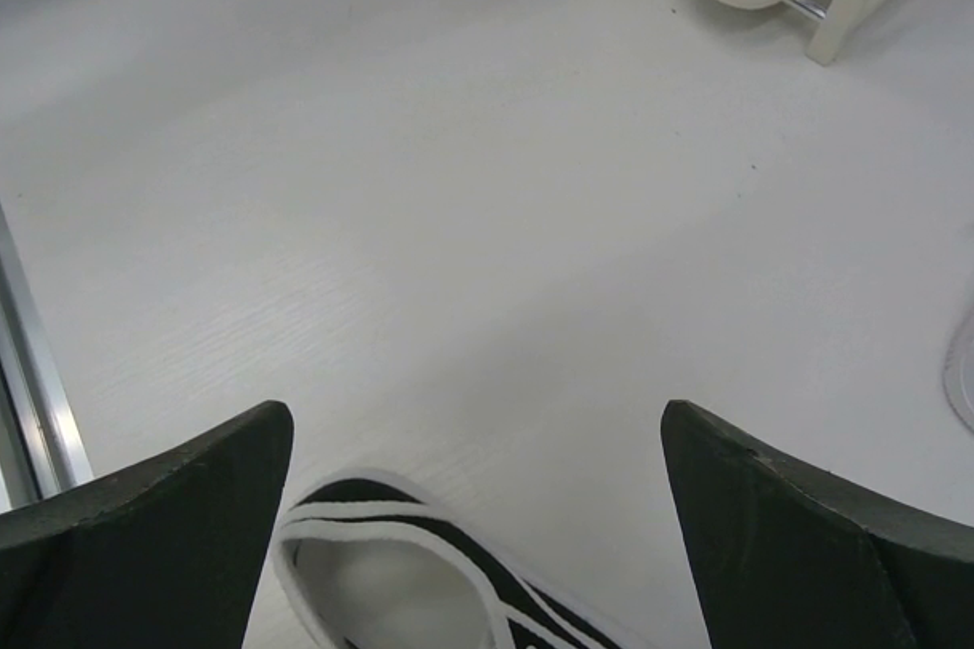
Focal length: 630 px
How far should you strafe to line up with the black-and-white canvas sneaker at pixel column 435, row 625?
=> Something like 2.2 cm left.
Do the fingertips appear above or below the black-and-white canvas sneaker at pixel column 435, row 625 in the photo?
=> In the photo, the fingertips are above the black-and-white canvas sneaker at pixel column 435, row 625.
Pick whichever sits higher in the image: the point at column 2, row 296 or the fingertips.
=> The point at column 2, row 296 is higher in the image.
